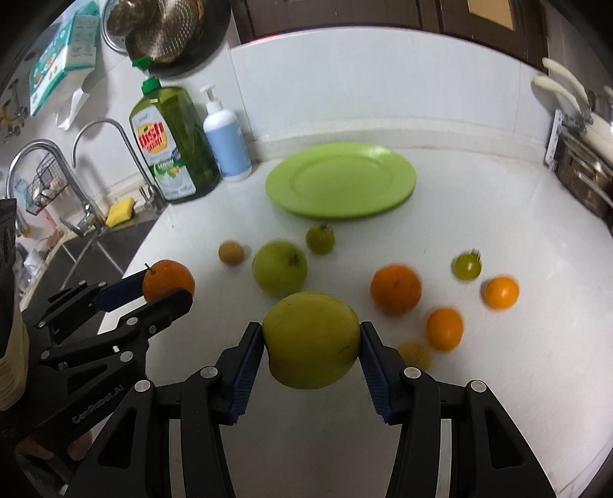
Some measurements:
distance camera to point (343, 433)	0.135 metres.
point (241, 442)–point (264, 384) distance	0.054 metres.
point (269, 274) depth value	0.195 metres.
